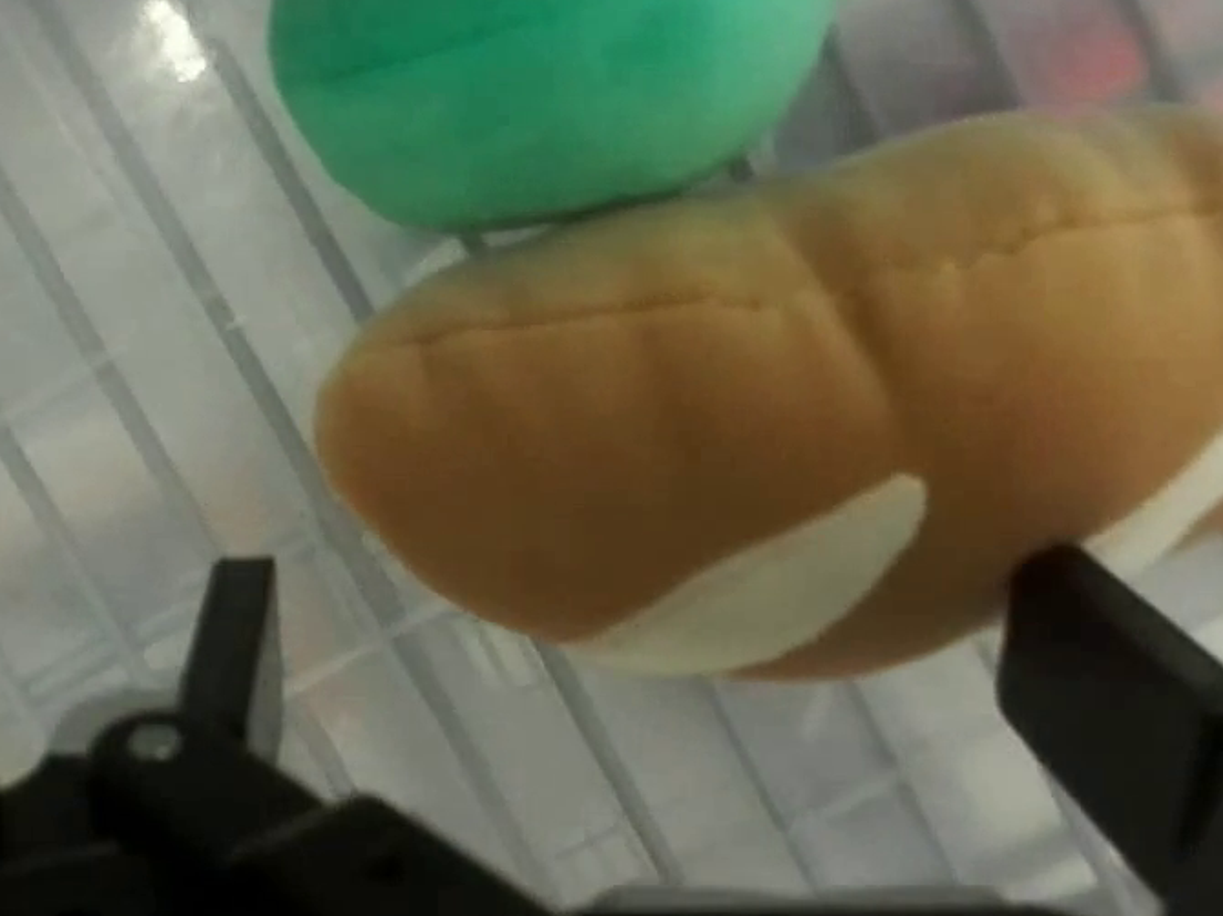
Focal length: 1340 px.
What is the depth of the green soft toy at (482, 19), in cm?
15.5
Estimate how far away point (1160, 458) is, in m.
0.143
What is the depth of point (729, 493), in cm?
14.2
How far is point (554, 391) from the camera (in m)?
0.144
